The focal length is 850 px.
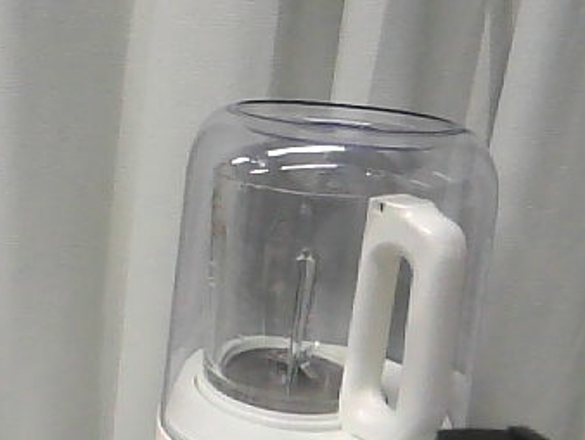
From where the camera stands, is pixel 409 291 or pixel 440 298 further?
pixel 409 291

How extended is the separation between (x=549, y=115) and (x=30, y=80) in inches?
14.83

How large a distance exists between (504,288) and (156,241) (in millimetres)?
264

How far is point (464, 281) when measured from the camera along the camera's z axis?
20.16 inches

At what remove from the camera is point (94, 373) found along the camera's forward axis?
0.694 m

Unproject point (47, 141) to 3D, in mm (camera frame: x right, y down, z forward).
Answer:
(-186, -61, 645)

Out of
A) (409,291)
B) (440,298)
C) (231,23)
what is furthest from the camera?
(231,23)

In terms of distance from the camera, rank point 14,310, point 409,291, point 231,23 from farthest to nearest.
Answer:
point 14,310 > point 231,23 > point 409,291

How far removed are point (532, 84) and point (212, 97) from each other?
0.742 ft

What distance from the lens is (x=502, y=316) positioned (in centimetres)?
67.1

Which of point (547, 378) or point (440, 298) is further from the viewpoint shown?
point (547, 378)

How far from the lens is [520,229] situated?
660 millimetres

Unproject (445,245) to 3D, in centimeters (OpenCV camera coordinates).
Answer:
(8.6, 1.4, 49.7)

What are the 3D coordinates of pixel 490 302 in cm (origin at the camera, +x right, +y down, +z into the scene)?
(14.8, 6.2, 66.7)

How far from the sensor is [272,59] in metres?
0.631

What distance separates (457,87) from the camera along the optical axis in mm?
676

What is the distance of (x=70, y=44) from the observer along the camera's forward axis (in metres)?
0.638

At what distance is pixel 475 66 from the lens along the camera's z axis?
2.222 ft

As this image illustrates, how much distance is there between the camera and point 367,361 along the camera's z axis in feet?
1.776

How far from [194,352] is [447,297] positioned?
0.678ft

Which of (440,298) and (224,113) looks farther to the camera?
(224,113)

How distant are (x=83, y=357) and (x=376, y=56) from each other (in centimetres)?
33.0

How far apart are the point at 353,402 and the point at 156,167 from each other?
233 mm
